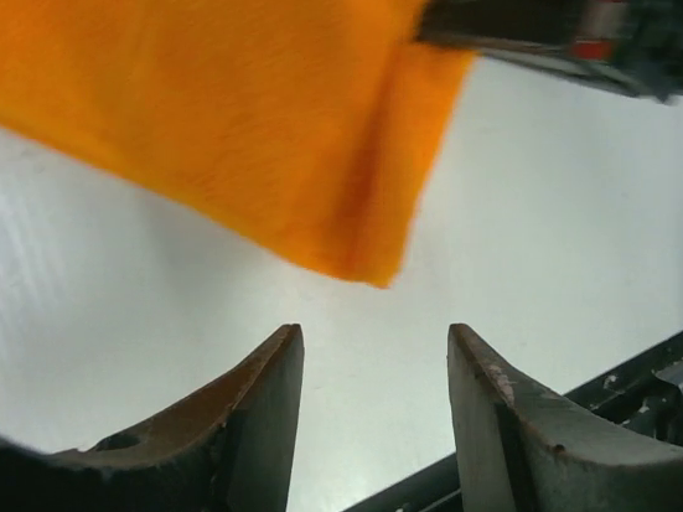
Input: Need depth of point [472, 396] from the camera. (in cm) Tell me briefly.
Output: Point [472, 396] has a depth from the camera of 10.2 cm.
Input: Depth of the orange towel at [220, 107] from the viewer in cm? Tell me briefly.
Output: The z-distance from the camera to the orange towel at [220, 107] is 20.0 cm.
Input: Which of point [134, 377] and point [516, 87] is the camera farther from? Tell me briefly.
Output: Out of point [134, 377] and point [516, 87], the one further from the camera is point [516, 87].
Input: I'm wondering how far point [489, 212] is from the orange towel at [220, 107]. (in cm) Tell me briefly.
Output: The orange towel at [220, 107] and point [489, 212] are 13.6 cm apart.
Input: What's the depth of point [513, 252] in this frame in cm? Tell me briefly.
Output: The range from the camera to point [513, 252] is 27.2 cm.
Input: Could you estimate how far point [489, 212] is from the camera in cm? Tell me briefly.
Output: Point [489, 212] appears at a camera distance of 26.1 cm.
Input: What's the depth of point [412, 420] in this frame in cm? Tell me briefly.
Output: The camera is separated from point [412, 420] by 26.4 cm.
